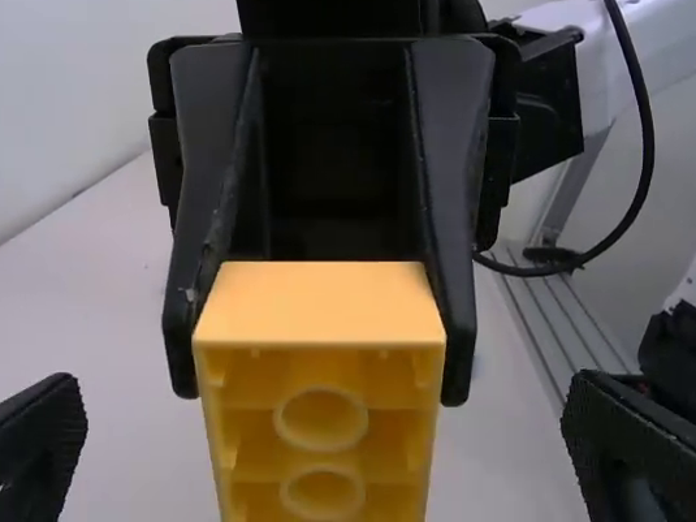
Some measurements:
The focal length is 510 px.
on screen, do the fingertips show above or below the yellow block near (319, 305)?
The fingertips appear below the yellow block near (319, 305) in the photo.
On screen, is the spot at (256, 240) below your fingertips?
No.
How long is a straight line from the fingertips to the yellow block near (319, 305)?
3.7 cm, roughly.
